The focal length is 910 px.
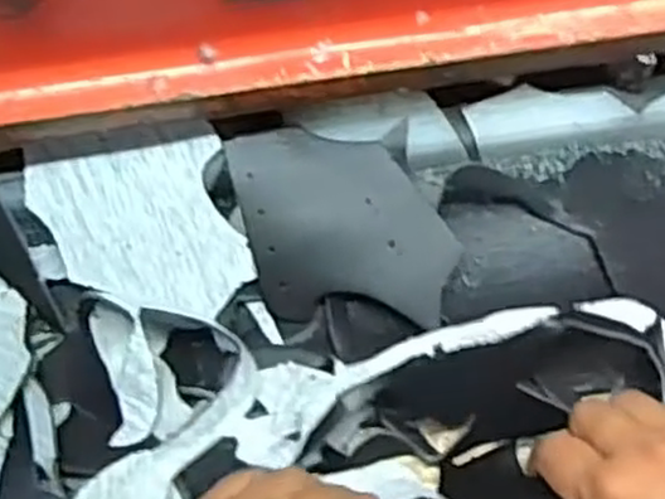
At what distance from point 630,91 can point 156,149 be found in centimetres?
26.4

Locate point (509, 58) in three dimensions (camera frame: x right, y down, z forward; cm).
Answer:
(9.0, -9.7, 45.8)

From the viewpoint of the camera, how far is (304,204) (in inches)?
19.11

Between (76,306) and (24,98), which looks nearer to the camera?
(24,98)

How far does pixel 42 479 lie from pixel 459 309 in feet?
0.742

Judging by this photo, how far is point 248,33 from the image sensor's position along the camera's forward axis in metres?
0.444

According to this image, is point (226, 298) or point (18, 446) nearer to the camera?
point (18, 446)

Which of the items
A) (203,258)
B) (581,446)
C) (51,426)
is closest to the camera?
(581,446)

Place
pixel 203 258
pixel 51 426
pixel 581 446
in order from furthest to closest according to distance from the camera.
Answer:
pixel 203 258 → pixel 51 426 → pixel 581 446

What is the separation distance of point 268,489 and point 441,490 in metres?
0.093

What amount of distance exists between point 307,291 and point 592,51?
19.4cm

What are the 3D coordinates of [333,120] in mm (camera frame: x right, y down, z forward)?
(0, -70, 495)

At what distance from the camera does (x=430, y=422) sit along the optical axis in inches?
18.16

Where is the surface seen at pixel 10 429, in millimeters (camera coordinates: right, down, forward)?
(-157, 87, 445)

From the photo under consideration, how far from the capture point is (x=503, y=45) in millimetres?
455

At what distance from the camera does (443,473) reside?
1.452ft

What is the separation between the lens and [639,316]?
457mm

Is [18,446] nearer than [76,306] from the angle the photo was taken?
Yes

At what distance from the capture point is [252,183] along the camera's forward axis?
48.2 centimetres

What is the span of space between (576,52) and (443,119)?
0.078 meters

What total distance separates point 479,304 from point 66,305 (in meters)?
0.222

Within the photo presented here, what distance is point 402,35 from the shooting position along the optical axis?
17.79 inches

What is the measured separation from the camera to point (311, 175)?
1.594 feet
